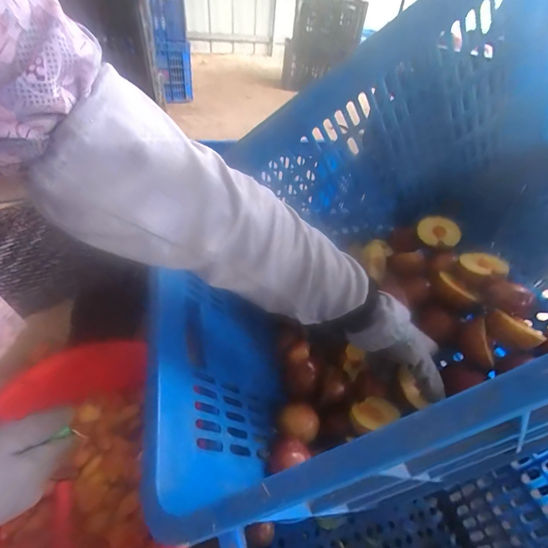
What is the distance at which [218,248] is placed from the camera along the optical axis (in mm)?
243

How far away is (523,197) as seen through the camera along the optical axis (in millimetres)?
487

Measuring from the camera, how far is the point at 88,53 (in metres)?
0.156

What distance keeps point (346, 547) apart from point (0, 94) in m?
0.639

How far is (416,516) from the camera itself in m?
0.520

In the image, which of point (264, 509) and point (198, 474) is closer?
point (264, 509)

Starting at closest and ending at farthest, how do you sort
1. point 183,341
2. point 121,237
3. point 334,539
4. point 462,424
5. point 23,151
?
point 462,424, point 23,151, point 121,237, point 183,341, point 334,539

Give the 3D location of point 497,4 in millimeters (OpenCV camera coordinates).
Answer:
(237, -286, 343)

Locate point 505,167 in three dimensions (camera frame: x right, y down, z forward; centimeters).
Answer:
(37.4, -17.2, 52.1)

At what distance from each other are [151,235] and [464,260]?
409 mm

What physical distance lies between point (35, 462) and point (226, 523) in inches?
6.46

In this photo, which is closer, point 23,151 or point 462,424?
point 462,424

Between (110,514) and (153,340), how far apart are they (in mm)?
266

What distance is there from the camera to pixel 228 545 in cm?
25.0

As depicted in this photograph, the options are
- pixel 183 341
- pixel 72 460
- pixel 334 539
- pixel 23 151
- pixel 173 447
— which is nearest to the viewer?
pixel 23 151

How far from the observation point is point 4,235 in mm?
375

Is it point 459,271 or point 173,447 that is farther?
point 459,271

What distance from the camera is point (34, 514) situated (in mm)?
379

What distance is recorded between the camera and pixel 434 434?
0.147 meters

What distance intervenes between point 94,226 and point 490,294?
0.433m

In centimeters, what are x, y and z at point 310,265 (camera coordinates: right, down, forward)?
(3.4, -0.8, 29.6)

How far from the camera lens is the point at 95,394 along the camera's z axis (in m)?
0.459

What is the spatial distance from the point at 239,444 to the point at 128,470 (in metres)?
0.218
